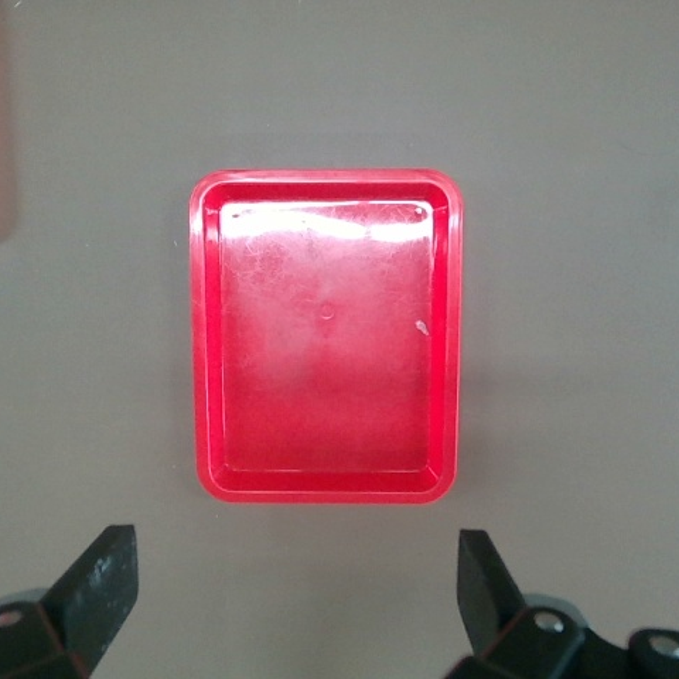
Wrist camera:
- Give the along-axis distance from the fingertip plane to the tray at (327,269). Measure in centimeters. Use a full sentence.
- The forward distance from the fingertips along the tool axis to the tray at (327,269) is 41 centimeters.
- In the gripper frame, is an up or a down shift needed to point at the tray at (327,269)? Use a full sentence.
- For pointing at the tray at (327,269), the required vertical shift in the end effector's frame is up.
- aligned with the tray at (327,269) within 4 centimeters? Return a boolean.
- False
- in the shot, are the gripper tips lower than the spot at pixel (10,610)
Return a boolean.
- False.
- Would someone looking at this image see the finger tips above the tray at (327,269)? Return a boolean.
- False.
